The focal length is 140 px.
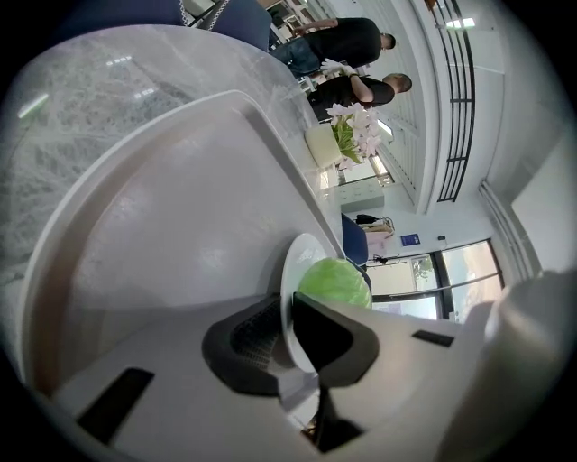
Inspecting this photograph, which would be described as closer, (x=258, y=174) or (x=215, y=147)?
(x=215, y=147)

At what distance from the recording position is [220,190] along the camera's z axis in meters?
0.095

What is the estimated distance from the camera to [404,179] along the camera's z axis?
319.4cm

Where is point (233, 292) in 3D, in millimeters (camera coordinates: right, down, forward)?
(-40, 48, 91)

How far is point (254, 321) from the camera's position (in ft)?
0.227

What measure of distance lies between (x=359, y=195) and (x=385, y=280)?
7.491 ft

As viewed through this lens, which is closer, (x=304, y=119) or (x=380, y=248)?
(x=304, y=119)

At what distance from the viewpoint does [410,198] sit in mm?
3035

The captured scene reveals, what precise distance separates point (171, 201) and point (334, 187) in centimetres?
62.5

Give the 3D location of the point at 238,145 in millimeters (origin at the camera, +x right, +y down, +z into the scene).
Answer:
(-48, -79, 115)

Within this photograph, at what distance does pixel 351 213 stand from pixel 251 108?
4.100m

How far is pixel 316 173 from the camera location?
363mm

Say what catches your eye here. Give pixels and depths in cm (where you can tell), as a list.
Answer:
- dish (297, 270)
- cabbage (335, 281): 12.5 cm

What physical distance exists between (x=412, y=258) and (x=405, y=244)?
1.233 ft

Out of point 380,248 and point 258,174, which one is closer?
point 258,174

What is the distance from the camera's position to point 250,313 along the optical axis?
2.81 inches

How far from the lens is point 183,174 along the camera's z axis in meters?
0.071

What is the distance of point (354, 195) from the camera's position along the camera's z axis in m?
3.566
